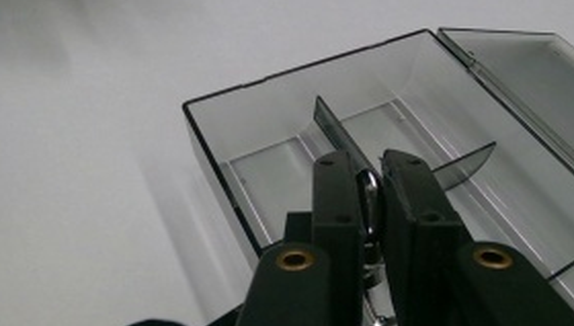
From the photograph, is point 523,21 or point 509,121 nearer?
point 509,121

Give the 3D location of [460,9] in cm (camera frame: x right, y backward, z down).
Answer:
(12.0, -29.7, -10.7)

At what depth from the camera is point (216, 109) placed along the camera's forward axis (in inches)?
7.17

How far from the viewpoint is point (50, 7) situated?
280mm

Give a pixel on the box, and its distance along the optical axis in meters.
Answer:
(203, 142), 0.164 meters

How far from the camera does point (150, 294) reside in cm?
17.8

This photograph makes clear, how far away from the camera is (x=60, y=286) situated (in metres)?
0.180

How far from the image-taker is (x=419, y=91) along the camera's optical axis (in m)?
0.237

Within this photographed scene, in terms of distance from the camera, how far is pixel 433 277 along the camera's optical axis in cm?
7.4

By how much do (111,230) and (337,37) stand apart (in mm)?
169

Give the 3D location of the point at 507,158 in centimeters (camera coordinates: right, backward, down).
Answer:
(10.8, -21.0, -0.2)

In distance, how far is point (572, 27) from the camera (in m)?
0.290

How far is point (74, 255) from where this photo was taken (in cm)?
18.7

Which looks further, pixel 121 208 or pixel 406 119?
pixel 406 119

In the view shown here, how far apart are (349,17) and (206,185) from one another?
0.500ft

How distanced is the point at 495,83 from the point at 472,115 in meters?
0.026

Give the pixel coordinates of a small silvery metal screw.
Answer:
(367,208)

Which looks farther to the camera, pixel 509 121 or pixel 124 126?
pixel 124 126

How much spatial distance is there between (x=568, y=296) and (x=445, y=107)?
107mm
